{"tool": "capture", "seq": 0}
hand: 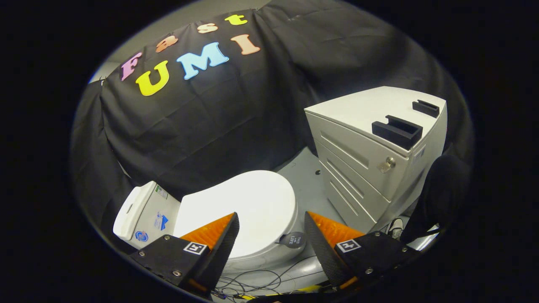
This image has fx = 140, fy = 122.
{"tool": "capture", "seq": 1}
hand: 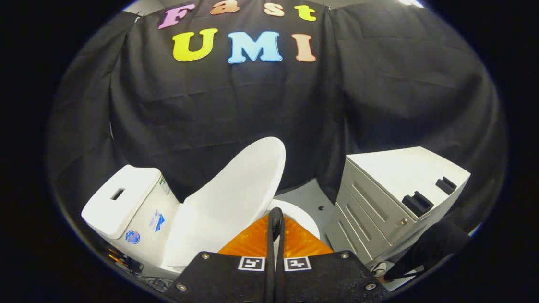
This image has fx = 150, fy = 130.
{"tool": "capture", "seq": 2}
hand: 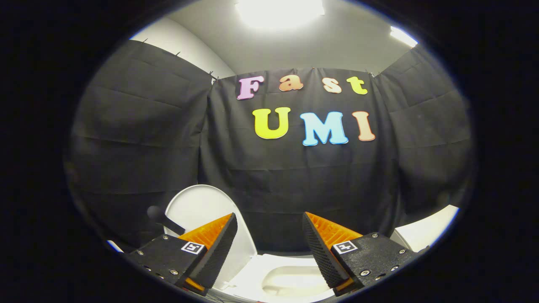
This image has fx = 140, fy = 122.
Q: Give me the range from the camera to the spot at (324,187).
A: 37.9 in.
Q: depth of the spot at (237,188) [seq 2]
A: 42.5 in.
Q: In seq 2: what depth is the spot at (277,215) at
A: 39.4 in.
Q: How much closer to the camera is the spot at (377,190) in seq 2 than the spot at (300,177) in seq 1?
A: 21.1 in.
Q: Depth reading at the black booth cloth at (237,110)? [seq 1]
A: 39.0 in.
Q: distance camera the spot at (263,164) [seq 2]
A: 42.3 in.
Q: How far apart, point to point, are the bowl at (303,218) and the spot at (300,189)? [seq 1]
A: 40.3 in.
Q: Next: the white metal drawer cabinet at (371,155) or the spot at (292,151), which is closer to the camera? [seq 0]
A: The white metal drawer cabinet at (371,155).
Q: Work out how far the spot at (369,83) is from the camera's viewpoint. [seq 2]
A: 38.7 in.
